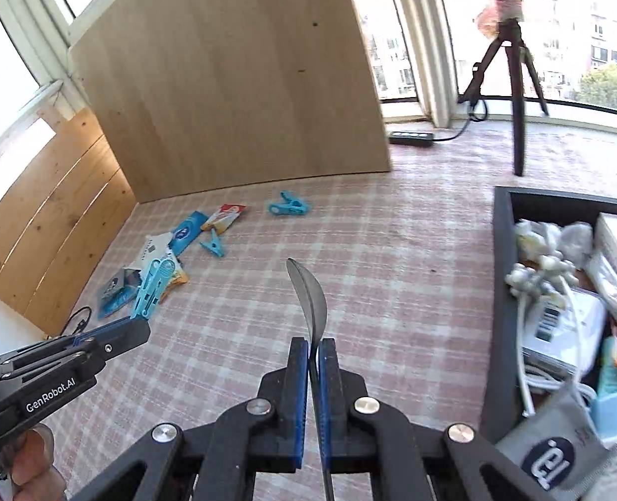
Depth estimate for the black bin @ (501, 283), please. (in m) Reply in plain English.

The black bin @ (501, 283) sits about 0.195 metres away.

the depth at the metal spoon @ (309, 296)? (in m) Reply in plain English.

It's roughly 0.122 metres from the lens.

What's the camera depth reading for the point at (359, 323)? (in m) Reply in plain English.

The point at (359, 323) sits about 0.265 metres away.

